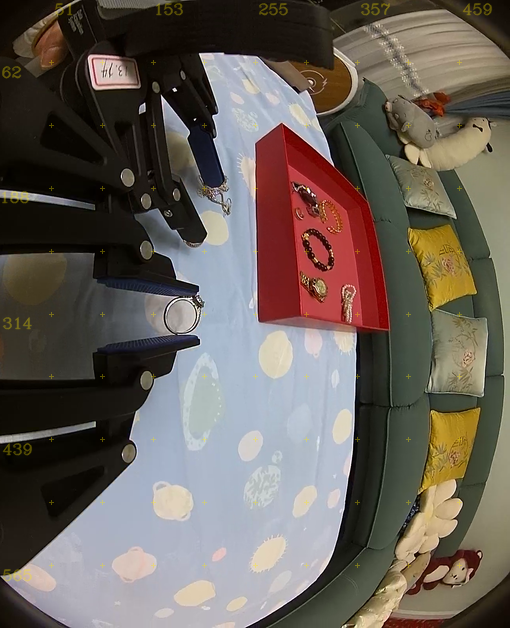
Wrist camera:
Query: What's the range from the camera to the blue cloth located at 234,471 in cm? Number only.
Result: 17.9
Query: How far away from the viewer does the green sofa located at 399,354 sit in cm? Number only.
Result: 72.1
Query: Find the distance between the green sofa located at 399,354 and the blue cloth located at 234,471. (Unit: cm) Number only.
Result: 74.7
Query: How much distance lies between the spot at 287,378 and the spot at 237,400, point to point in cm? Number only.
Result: 6.4
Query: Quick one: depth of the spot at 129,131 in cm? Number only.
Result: 6.9
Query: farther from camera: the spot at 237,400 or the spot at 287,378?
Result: spot at 287,378
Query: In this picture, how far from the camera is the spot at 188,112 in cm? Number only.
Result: 11.6
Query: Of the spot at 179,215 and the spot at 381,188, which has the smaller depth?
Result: spot at 179,215
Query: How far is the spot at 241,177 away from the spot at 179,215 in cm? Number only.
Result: 14.4
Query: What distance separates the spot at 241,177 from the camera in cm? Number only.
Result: 23.4
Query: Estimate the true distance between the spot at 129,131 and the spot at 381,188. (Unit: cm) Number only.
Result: 110.0
